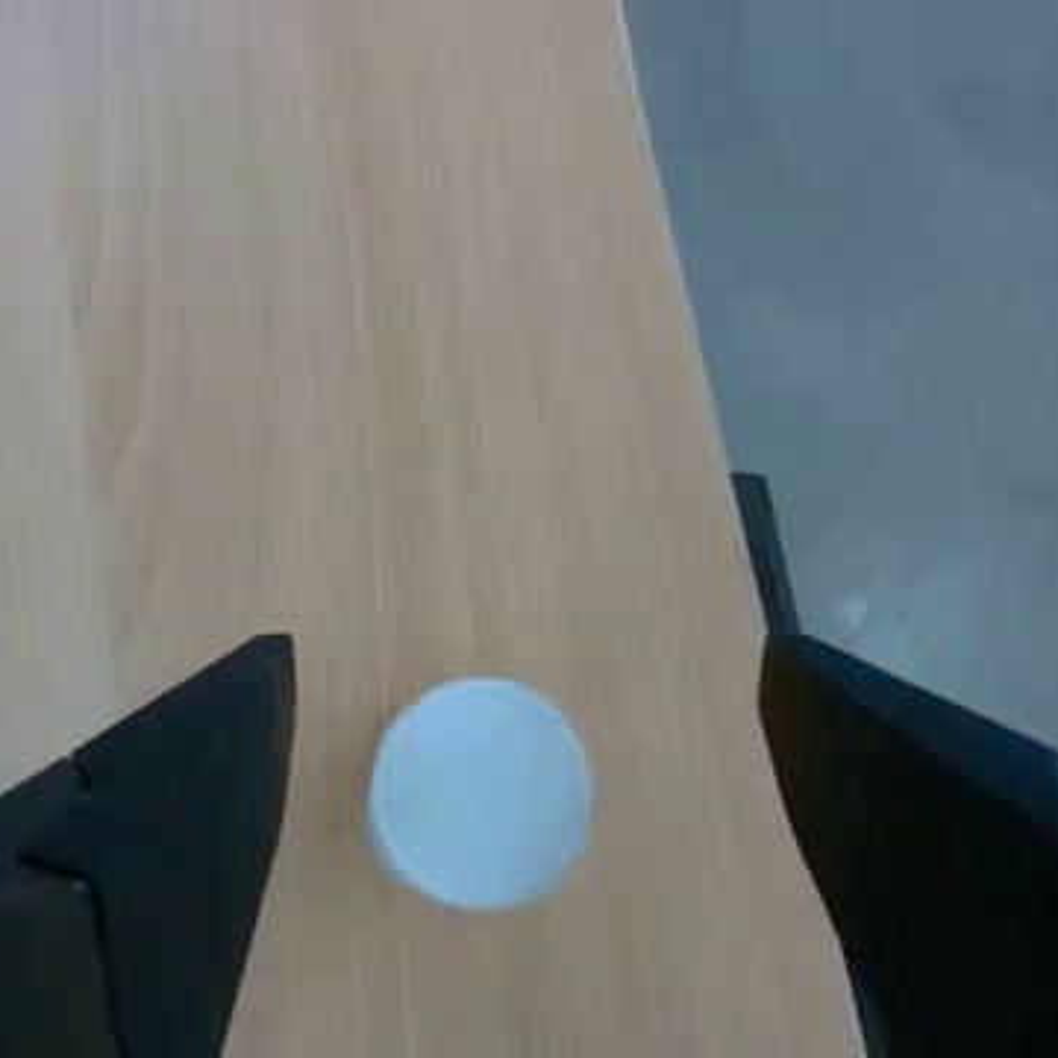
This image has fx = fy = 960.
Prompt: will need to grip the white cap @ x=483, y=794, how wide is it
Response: 2.8 cm

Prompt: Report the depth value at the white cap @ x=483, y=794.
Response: 11.3 cm

